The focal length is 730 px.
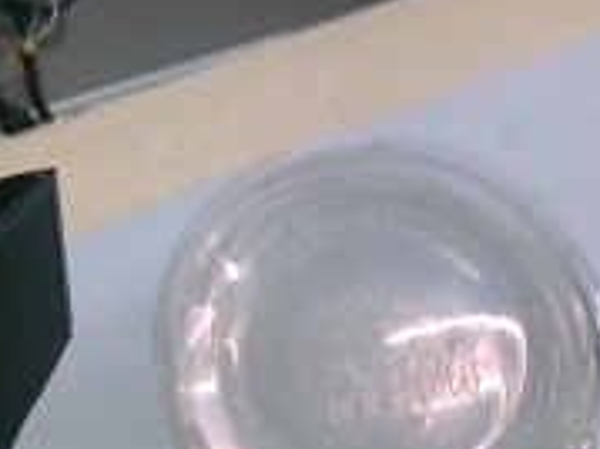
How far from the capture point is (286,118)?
344 millimetres

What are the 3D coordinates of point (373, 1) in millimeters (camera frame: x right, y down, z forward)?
(125, -381, 1234)

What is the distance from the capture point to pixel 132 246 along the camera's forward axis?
29.0 centimetres

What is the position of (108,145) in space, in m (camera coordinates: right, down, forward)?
(-0.089, -0.037, 0.335)

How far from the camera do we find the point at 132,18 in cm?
123.1

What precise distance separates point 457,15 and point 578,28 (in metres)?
0.06

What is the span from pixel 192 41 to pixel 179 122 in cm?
91.2

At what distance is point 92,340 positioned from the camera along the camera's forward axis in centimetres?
27.1

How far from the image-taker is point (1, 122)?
3.658 ft

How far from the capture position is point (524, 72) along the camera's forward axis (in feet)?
1.09

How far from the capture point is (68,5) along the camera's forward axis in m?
1.24

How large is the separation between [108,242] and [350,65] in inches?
5.93

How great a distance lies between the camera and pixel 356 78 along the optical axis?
35.7cm

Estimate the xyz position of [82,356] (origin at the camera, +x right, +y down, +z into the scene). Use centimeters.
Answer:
(-8.1, 4.9, 26.8)

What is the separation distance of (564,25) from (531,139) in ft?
0.31

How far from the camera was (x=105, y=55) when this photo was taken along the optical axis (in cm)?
119.4

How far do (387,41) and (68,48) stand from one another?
0.96 metres
